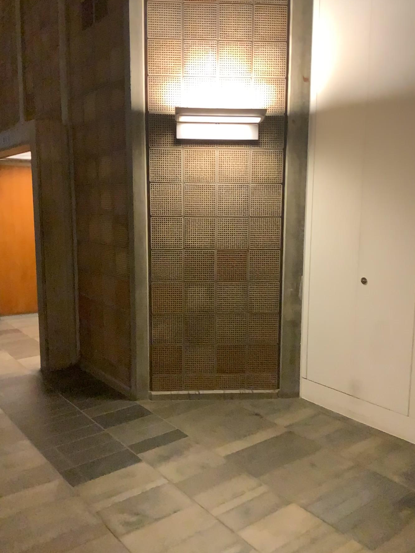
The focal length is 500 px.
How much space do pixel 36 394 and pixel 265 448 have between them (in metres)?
1.95

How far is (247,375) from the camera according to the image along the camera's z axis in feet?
13.1

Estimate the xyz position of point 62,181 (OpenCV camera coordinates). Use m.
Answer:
(-1.31, -0.86, 4.50)

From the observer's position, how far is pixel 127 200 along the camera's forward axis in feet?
12.5

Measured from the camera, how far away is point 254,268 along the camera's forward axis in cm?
386

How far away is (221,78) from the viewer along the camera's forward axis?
363 cm

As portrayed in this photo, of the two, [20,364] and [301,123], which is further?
[20,364]

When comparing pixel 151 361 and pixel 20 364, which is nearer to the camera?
pixel 151 361

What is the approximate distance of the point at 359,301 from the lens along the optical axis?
348cm

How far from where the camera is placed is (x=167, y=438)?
10.7ft

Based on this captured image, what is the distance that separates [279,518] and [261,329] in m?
1.69

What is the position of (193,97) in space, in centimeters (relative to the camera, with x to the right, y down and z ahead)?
(-10, -131, 364)

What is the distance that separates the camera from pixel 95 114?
13.8 ft

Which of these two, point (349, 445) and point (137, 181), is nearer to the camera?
point (349, 445)

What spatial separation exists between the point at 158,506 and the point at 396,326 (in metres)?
1.86

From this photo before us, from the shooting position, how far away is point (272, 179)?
3769mm

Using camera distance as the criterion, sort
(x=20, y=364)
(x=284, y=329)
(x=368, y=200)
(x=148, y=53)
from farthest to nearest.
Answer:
(x=20, y=364), (x=284, y=329), (x=148, y=53), (x=368, y=200)

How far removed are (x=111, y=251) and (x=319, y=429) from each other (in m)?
2.15

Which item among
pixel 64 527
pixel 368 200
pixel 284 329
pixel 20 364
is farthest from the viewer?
pixel 20 364

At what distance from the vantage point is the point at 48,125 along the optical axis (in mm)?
4450

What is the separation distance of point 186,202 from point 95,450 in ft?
6.06

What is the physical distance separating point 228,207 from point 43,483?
223 centimetres

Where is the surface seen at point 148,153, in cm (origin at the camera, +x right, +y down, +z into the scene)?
(-43, -91, 369)
